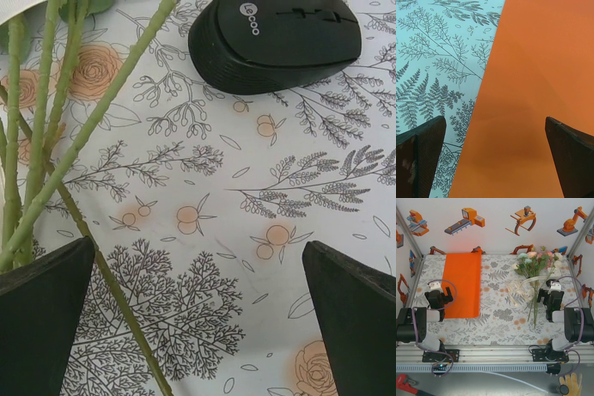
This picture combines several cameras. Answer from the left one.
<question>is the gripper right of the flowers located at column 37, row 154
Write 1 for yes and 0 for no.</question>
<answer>1</answer>
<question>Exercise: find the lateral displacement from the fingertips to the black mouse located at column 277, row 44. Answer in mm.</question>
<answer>Right: 42 millimetres</answer>
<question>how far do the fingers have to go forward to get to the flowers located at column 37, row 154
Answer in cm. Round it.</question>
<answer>4 centimetres</answer>
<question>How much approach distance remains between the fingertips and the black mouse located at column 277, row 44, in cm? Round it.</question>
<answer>10 centimetres</answer>
